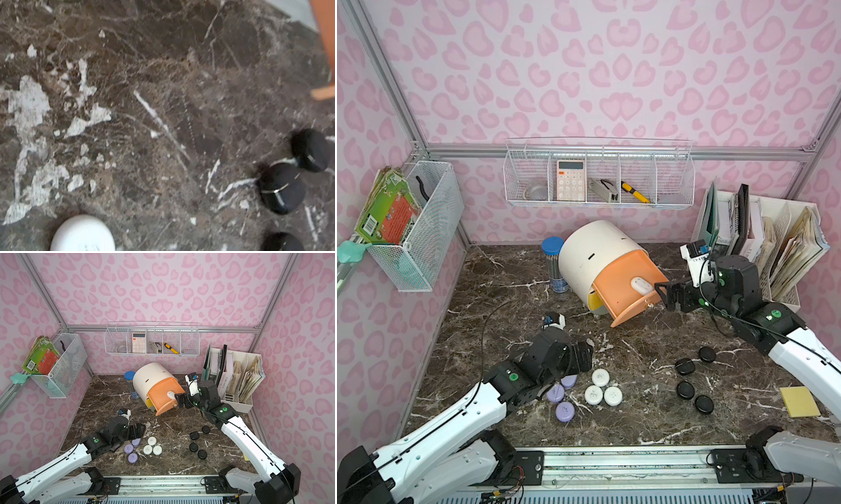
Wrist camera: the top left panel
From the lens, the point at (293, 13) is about 0.47 meters away.
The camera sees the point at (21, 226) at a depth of 0.20 meters.
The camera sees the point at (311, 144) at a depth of 0.42 meters.
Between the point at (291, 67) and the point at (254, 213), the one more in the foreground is the point at (254, 213).
